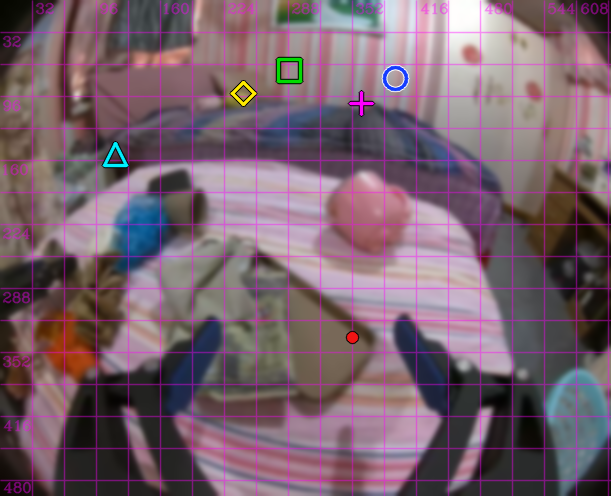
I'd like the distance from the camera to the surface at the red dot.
I'd estimate 0.17 metres.

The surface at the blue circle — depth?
It's about 1.92 metres away.

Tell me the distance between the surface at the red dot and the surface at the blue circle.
My estimate is 2.78 metres.

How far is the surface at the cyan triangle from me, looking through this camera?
Approximately 0.95 metres.

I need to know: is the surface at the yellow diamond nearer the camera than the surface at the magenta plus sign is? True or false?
true

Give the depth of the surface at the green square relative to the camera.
Maybe 2.15 metres.

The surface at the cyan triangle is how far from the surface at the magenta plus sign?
Approximately 2.40 metres.

